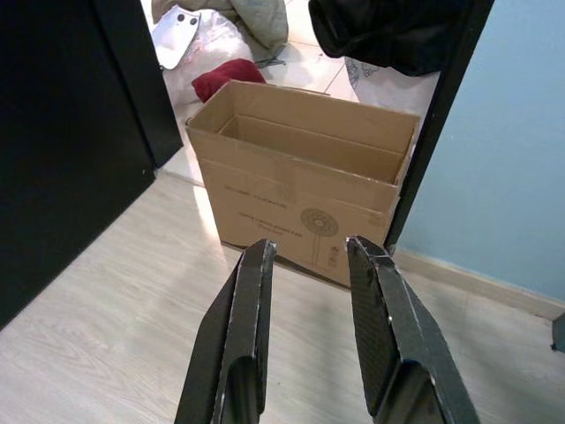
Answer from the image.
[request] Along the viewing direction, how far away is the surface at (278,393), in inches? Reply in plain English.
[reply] The range from the camera to the surface at (278,393) is 30.0 inches.
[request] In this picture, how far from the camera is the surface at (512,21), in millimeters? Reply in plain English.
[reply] The estimated depth of the surface at (512,21) from the camera is 470 millimeters.
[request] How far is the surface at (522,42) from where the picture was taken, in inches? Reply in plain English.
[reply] The z-distance from the camera to the surface at (522,42) is 19.0 inches.
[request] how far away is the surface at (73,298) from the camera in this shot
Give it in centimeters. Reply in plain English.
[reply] The distance between the lens and the surface at (73,298) is 90.4 centimeters.
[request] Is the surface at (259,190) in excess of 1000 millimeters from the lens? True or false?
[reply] false
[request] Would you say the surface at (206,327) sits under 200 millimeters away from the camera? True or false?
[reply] true
